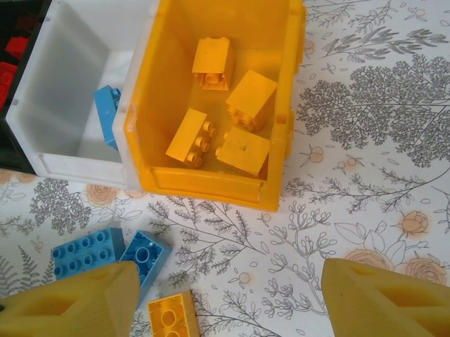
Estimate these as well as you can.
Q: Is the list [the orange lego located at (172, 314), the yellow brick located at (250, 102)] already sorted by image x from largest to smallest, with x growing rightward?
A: no
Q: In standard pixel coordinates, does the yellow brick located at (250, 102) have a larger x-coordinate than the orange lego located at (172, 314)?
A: yes
